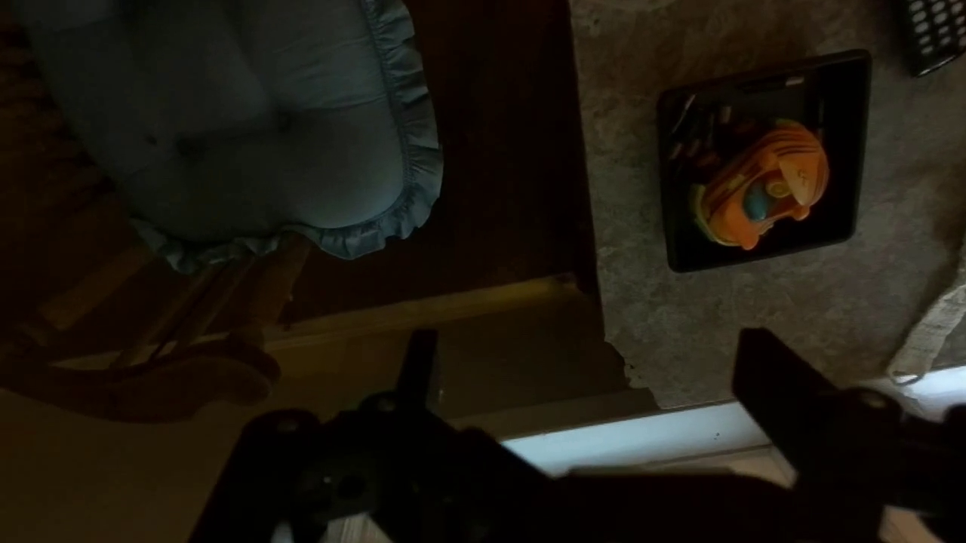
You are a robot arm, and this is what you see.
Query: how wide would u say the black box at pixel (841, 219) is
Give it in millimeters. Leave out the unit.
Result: 182
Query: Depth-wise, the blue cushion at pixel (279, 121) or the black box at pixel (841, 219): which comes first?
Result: black box
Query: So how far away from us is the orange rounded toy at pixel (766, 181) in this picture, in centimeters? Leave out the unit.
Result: 48.1
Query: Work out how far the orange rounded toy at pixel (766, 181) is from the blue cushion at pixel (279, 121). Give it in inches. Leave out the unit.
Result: 20.1
